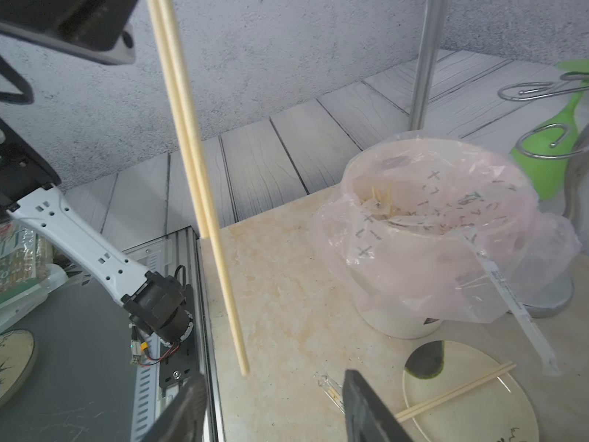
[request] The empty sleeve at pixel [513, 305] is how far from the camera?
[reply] roughly 20.1 centimetres
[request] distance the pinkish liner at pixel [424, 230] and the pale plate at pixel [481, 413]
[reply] roughly 26.3 centimetres
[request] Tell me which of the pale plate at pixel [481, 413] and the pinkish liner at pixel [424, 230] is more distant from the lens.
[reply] the pale plate
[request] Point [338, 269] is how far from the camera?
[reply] roughly 32.3 centimetres
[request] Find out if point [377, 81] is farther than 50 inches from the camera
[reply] no
